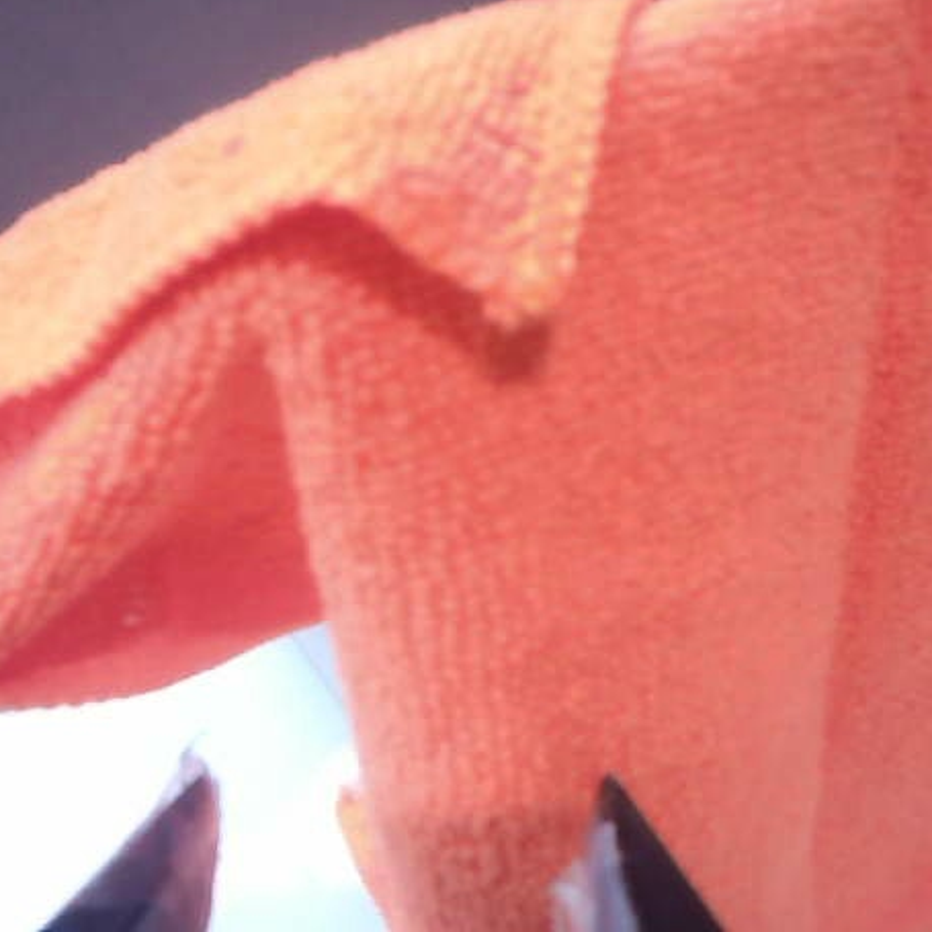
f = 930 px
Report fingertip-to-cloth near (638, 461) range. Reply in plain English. 4.3 cm, roughly.
